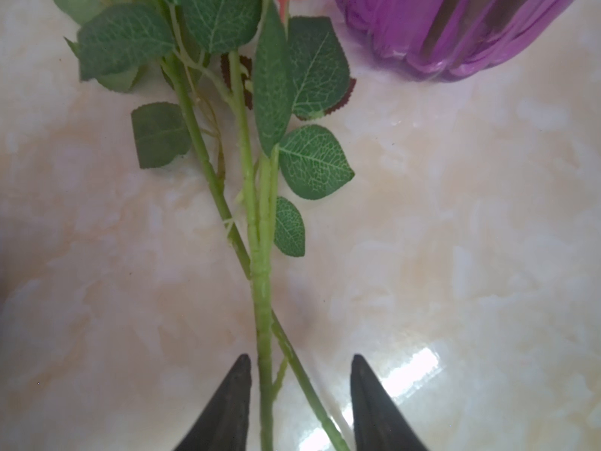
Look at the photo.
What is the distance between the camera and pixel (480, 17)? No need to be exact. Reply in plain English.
4 inches or so.
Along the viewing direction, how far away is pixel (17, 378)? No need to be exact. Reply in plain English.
About 5 inches from the camera.
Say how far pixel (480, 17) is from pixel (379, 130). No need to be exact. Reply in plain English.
approx 2 inches
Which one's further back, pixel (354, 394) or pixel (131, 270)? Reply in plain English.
Looks like pixel (131, 270).
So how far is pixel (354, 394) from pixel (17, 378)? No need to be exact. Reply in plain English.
About 7 inches, straight-line.
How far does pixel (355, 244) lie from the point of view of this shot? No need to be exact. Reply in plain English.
Somewhere near 5 inches.
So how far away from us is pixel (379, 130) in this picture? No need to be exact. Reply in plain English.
The depth is 5 inches.
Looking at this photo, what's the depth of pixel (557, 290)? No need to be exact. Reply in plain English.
5 inches from the camera.
